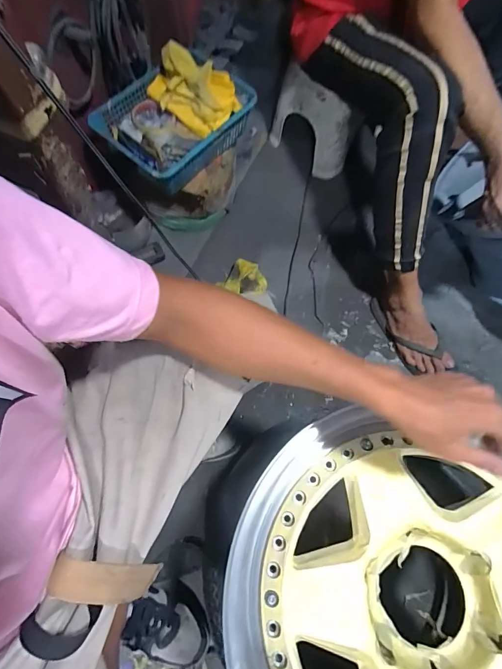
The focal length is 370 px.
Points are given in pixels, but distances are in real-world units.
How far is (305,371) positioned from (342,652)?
31.4 cm

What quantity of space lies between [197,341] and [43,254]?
0.523ft

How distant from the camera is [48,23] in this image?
61.4cm

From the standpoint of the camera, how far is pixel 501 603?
0.40 meters

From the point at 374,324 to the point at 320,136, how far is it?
1.734 feet

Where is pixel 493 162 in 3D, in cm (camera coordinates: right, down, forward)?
(38.6, -27.2, 58.8)

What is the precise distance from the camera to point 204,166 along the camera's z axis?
2.727 ft

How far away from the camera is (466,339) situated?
888 mm

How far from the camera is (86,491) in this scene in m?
0.40

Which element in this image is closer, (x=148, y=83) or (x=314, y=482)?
(x=314, y=482)

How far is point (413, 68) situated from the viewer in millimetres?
574

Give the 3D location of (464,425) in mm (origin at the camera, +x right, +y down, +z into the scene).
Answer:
(196, 84, 333)

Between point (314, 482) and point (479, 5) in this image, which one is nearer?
point (314, 482)

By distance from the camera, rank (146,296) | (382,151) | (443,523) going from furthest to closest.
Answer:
(382,151), (443,523), (146,296)

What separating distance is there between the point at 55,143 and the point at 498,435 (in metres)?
0.57

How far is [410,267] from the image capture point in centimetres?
75.5

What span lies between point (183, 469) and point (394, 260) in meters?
0.58

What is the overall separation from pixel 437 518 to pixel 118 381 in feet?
1.36

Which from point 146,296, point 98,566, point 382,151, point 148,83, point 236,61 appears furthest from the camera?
point 236,61

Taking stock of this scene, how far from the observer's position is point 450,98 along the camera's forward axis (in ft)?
1.74

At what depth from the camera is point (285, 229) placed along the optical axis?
0.99 meters

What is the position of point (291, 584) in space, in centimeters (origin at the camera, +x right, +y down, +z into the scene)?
(4.7, 28.7, 40.9)

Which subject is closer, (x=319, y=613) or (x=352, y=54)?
(x=319, y=613)
